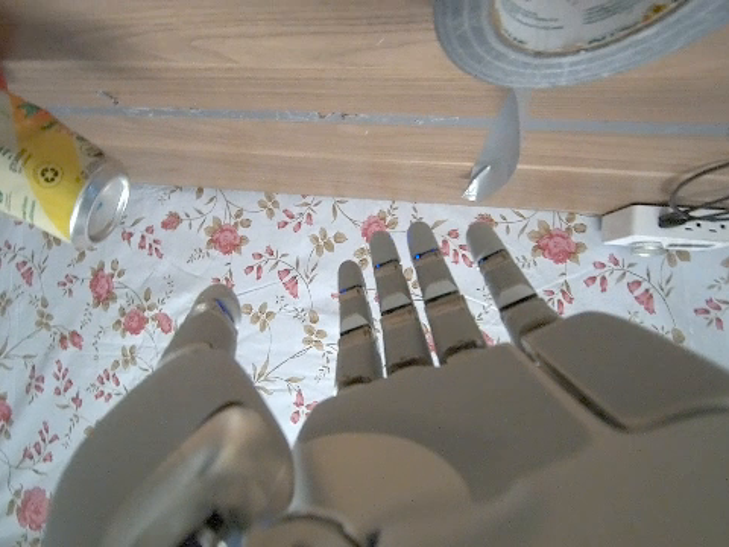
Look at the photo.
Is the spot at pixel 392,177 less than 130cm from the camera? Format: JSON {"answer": true}
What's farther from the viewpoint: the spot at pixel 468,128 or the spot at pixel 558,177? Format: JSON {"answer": "spot at pixel 558,177"}
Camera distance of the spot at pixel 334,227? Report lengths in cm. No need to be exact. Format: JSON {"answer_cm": 61}
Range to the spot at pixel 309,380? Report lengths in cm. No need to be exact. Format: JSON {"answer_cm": 59}
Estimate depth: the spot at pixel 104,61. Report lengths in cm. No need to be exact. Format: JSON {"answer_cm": 30}
